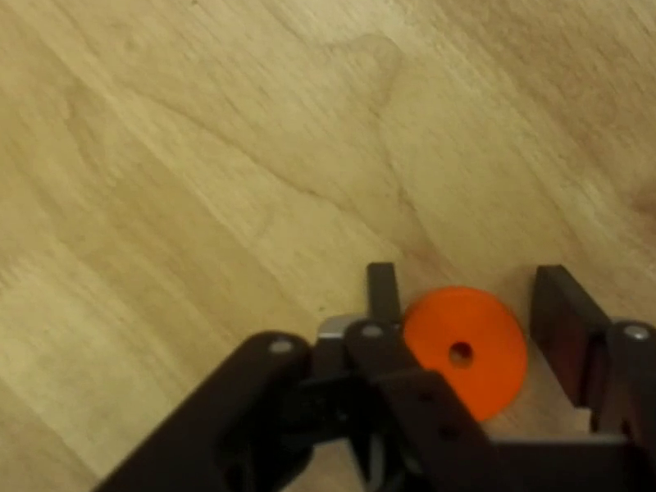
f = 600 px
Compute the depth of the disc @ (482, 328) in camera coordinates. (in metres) Estimated at 0.16 metres.
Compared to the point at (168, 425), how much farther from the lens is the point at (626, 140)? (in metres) 0.07 metres behind.
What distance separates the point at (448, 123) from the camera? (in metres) Somewhere near 0.17 metres.
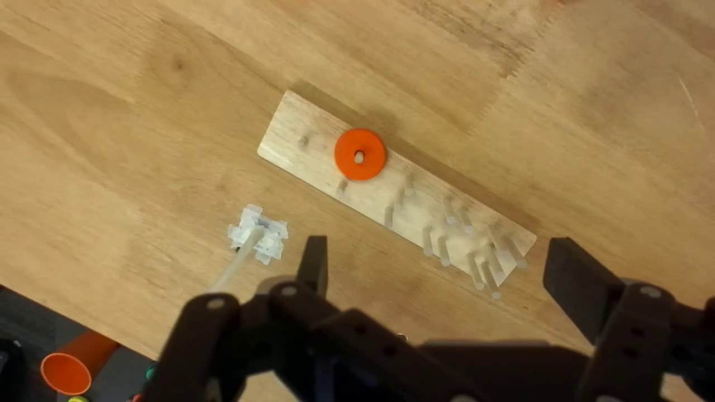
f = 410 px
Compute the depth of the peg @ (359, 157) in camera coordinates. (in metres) Estimated at 0.28 metres.
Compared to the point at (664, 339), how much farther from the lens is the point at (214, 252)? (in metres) 0.26 metres behind.
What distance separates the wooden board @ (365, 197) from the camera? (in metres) Somewhere near 0.31 metres.
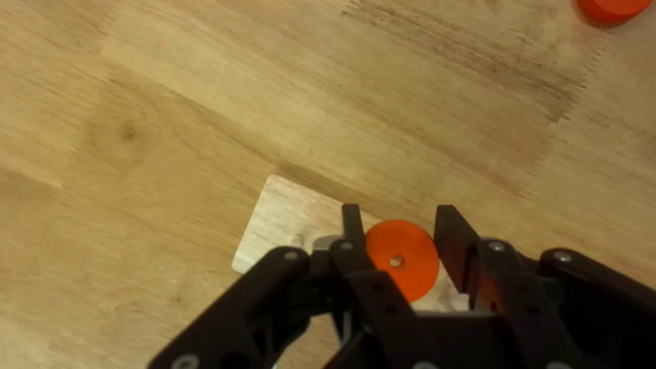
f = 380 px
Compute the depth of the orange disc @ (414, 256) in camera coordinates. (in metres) Estimated at 0.17 metres.
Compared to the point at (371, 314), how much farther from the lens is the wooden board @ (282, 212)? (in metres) 0.11 metres behind.
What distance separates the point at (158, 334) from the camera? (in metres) Somewhere near 0.21 metres.
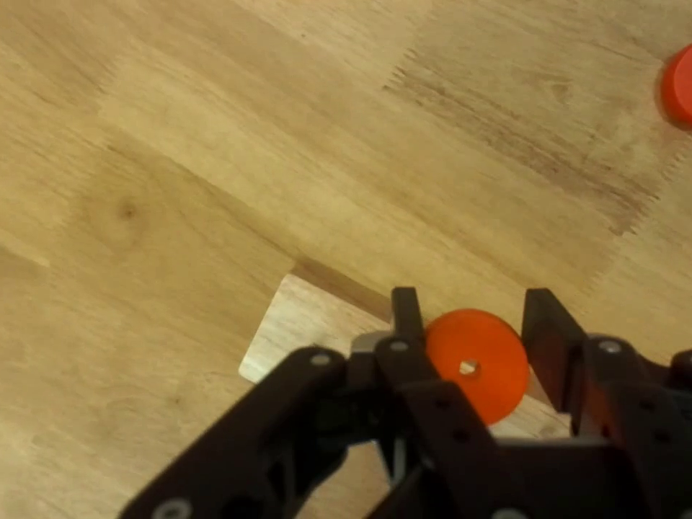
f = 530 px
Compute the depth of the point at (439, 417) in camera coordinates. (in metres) Estimated at 0.09 metres.
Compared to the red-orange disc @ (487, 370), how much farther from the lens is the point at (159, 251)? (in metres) 0.09 metres behind.
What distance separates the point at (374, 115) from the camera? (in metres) Somewhere near 0.24 metres.
